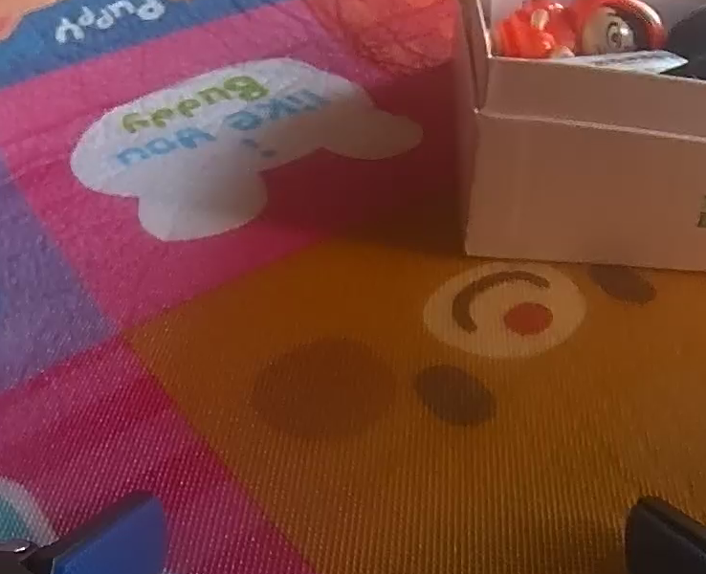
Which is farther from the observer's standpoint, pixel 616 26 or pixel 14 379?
pixel 616 26

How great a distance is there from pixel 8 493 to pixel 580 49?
291 millimetres

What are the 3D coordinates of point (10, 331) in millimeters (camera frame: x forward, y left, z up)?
(207, 108, -13)

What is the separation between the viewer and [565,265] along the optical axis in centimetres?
22.7

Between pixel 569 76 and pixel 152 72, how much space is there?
0.235m

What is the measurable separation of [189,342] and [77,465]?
0.051 metres

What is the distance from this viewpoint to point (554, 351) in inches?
7.69

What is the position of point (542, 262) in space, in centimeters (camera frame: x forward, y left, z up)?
(22.8, -6.2, 0.8)

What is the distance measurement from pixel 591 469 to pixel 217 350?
0.347ft

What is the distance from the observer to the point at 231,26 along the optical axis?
0.380m

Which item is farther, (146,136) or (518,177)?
(146,136)

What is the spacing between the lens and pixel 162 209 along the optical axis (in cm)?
26.1

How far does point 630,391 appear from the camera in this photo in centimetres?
18.2

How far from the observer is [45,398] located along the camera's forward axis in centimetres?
18.4

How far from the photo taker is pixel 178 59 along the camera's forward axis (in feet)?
1.175

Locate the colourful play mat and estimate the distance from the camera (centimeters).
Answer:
(201,180), 27.8 centimeters

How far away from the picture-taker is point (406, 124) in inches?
12.39
